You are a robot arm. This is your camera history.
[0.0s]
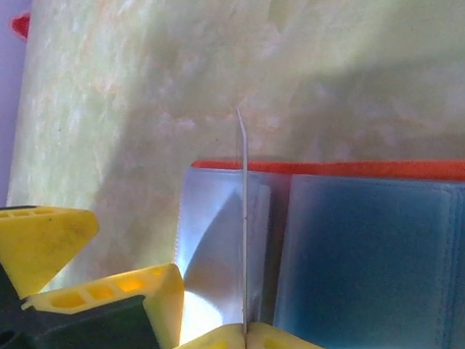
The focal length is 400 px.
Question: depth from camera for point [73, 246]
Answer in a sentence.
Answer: Point [73, 246] lies at roughly 24.1 cm from the camera.

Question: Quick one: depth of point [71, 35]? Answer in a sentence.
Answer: Point [71, 35] appears at a camera distance of 36.5 cm.

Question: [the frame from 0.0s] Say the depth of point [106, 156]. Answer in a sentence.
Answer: The camera is separated from point [106, 156] by 27.7 cm.

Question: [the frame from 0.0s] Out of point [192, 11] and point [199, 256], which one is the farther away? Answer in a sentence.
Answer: Of point [192, 11] and point [199, 256], the one farther from the camera is point [192, 11].

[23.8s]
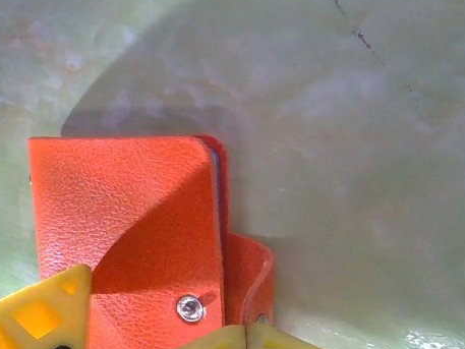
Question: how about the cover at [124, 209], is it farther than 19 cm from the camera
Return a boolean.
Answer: False

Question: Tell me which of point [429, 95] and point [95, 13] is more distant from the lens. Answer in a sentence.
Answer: For point [429, 95] versus point [95, 13], the deeper object is point [95, 13].

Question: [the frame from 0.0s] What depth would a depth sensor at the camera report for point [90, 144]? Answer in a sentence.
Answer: Point [90, 144] sits 30.1 cm from the camera.

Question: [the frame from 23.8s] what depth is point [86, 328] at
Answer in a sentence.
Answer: Relative to the camera, point [86, 328] sits at a depth of 10.4 cm.

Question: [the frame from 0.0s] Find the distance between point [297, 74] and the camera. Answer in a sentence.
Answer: The distance from the camera to point [297, 74] is 14.8 cm.

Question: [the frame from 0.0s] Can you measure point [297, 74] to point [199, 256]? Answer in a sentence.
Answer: Point [199, 256] lies at a distance from point [297, 74] of about 8.6 cm.

